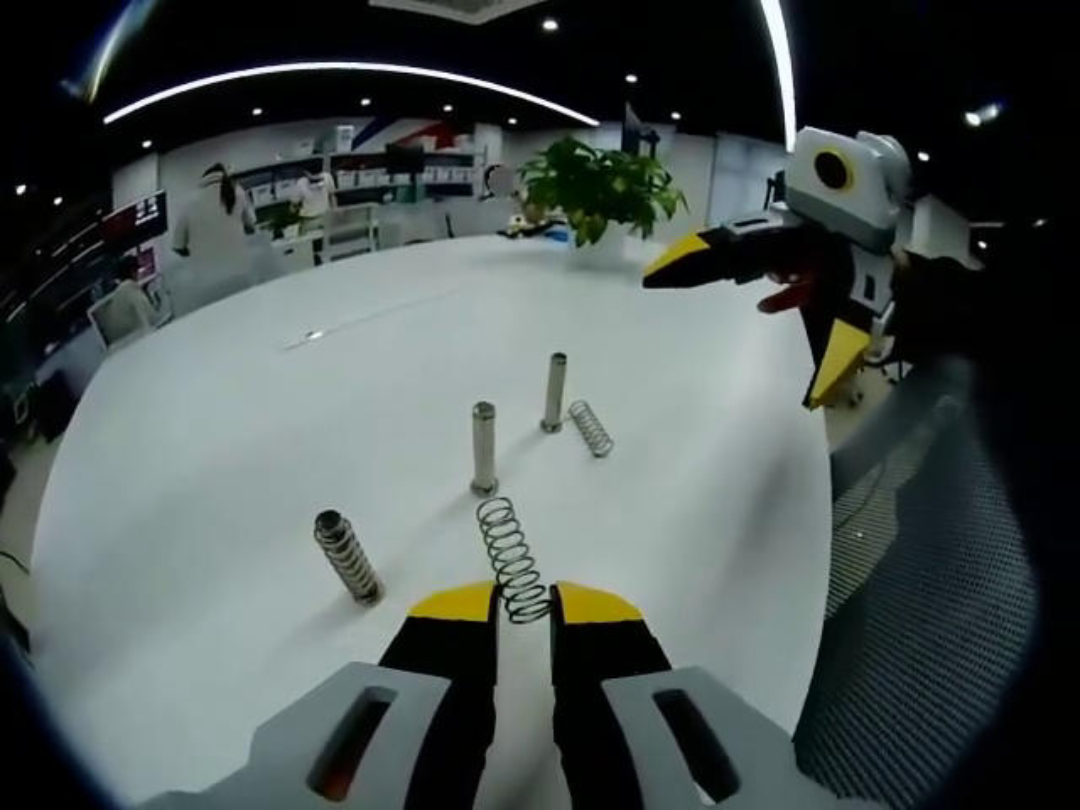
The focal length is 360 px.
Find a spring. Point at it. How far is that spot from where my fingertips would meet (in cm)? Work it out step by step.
Where the fingertips would meet: pixel (543, 587), depth ≈ 11.6 cm
Spring: pixel (510, 554), depth ≈ 17.6 cm
Ahead = object depth - fingertip depth = 17.6 - 11.6 = 6.0 cm
Right of the fingertips ≈ -1.6 cm
Down from the fingertips ≈ 1.1 cm
Total distance = √(ahead² + right² + down²) = √(6.0² + (-1.6)² + 1.1²) = 6.3 cm
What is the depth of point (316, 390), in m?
0.29
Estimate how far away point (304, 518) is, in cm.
17.7
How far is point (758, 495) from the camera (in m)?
0.22
